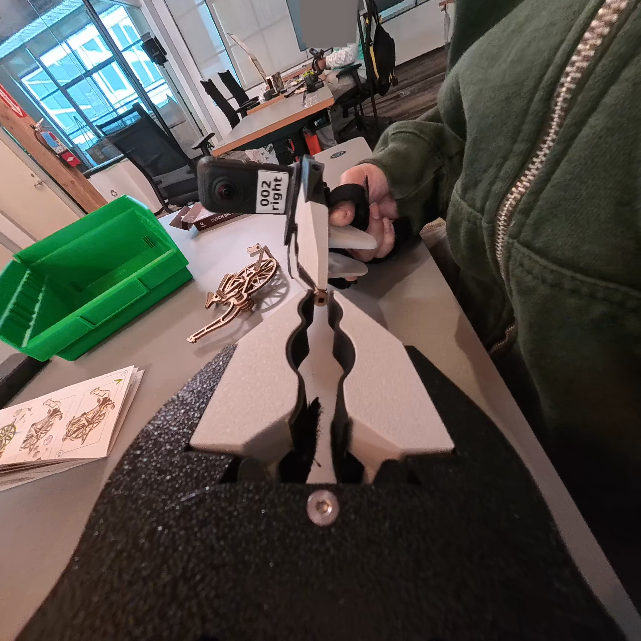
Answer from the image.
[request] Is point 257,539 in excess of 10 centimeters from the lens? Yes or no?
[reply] No.
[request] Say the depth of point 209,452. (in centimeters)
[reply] Approximately 6.3 centimeters.
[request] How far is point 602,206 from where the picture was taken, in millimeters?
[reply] Approximately 85 millimeters.
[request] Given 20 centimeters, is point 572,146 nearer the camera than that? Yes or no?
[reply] Yes.
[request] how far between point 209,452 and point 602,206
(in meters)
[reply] Approximately 0.135 meters.
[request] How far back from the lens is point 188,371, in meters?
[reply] Approximately 0.260 meters.
